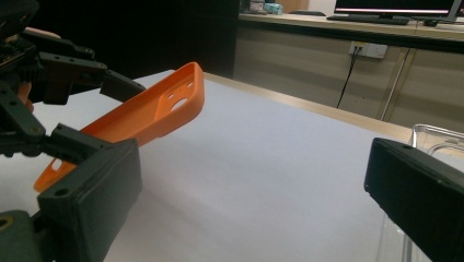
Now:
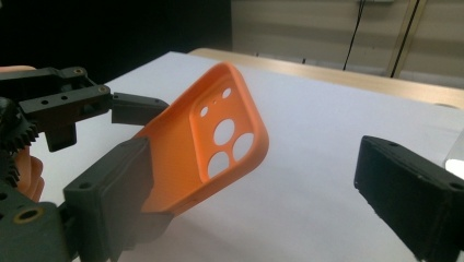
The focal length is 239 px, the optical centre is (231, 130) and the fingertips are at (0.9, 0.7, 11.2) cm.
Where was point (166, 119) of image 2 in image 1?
[142, 101]
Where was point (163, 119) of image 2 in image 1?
[139, 100]
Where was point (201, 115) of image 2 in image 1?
[168, 98]
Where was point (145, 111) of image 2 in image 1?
[126, 88]
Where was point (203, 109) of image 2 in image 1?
[170, 95]
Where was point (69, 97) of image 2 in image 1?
[75, 61]
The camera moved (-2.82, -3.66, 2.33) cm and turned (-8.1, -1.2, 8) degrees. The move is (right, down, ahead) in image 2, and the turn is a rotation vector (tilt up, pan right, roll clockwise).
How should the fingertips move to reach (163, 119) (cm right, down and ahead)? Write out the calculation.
Same point in image 1: (139, 100)
Lens distortion: small
Without the rotation = (139, 100) rotated by (8.1, 1.2, -8) degrees = (137, 78)
Shift in y = 78 - 119 = -41 px
Pixels from centre = 78 - 130 = -52 px
Depth = (focal length × move down - pixels from centre × move ahead) / shift = (239 × (-3.66) - (-52) × 2.33) / (-41) = (-874.74 - (-121.16)) / (-41) = -753.58 / (-41) = 18.4 cm
Right of the camera = (x - centre x) × depth / focal length = (163 - 231) × 18.4 / 239 = -5.2 cm
Down from the camera = (y - centre y) × depth / focal length = (119 - 130) × 18.4 / 239 = -0.8 cm
From the fingertips = (right, down, depth) - fingertips = (-5.2, -0.8, 18.4) - (0.9, 0.7, 11.2) = (-6.1, -1.5, 7.2) cm
Between the fingers? no
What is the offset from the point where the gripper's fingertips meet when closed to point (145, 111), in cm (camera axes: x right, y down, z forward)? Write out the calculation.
Same point in image 1: (126, 88)
Lens distortion: small
Without the rotation = (126, 88) rotated by (8.1, 1.2, -8) degrees = (121, 68)
Shift in y = 68 - 111 = -43 px
Pixels from centre = 68 - 130 = -62 px
Depth = (focal length × move down - pixels from centre × move ahead) / shift = (239 × (-3.66) - (-62) × 2.33) / (-43) = (-874.74 - (-144.46)) / (-43) = -730.28 / (-43) = 17.0 cm
Right of the camera = (x - centre x) × depth / focal length = (145 - 231) × 17.0 / 239 = -6.1 cm
Down from the camera = (y - centre y) × depth / focal length = (111 - 130) × 17.0 / 239 = -1.4 cm
From the fingertips = (right, down, depth) - fingertips = (-6.1, -1.4, 17.0) - (0.9, 0.7, 11.2) = (-7.0, -2.1, 5.8) cm
Between the fingers? no
